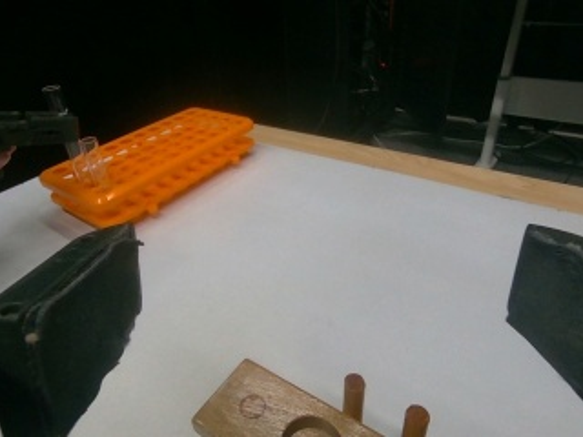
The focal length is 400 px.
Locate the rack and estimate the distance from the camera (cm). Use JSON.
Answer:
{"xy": [157, 152], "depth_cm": 46.7}

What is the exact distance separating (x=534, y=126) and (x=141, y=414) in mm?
2177

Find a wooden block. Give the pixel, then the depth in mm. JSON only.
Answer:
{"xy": [257, 408], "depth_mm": 157}

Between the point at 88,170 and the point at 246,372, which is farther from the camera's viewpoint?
the point at 88,170

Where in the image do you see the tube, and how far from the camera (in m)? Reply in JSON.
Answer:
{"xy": [90, 157], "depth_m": 0.389}

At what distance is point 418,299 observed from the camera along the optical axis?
313 millimetres

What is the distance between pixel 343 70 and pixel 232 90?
1.701 feet

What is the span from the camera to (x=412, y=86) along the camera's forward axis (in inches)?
74.39

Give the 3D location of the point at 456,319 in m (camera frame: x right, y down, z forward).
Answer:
(0.122, 0.075, 0.295)

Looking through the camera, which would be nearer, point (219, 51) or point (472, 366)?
point (472, 366)

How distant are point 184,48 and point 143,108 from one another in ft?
0.986

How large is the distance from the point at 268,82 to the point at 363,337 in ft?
5.126

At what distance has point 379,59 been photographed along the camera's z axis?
204.8 cm

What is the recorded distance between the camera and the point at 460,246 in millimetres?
363

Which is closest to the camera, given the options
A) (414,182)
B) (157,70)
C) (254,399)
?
(254,399)

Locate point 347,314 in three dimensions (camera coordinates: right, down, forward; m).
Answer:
(0.043, 0.073, 0.306)

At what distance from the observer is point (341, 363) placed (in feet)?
0.885

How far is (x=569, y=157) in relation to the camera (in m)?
1.729

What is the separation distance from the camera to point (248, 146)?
1.743 feet

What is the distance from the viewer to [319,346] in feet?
0.925
